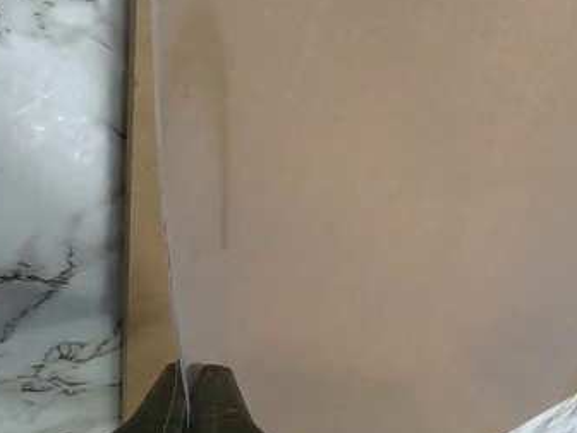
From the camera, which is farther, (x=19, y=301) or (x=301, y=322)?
(x=301, y=322)

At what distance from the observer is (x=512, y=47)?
0.198 meters

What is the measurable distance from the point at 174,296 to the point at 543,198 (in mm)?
160

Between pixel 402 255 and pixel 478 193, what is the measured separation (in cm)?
3.4

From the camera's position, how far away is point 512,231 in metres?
0.259

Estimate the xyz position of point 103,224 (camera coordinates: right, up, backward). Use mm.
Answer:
(-39, -2, -140)

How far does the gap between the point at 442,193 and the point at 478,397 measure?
0.161 meters

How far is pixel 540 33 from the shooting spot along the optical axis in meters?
0.203

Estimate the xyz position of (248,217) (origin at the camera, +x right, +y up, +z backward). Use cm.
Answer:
(-1.0, 0.0, -16.5)

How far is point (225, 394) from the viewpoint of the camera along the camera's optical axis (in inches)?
4.64

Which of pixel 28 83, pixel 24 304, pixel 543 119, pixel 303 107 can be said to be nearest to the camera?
pixel 28 83

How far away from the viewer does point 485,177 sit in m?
0.226

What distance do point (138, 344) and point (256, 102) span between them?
0.065 metres

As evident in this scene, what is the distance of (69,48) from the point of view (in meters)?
0.118

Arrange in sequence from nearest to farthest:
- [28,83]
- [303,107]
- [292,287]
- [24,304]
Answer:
[28,83] < [24,304] < [303,107] < [292,287]

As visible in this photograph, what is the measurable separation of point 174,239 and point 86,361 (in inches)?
1.46

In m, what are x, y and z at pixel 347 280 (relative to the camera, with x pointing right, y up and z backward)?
(0.018, -0.020, -0.206)

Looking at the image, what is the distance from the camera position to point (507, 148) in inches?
8.85

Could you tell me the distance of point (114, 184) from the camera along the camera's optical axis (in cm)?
13.7

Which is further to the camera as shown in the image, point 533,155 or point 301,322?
point 533,155

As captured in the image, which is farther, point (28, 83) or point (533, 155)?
point (533, 155)

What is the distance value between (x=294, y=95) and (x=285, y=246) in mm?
42

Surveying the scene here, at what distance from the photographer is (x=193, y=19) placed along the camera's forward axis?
13.0cm
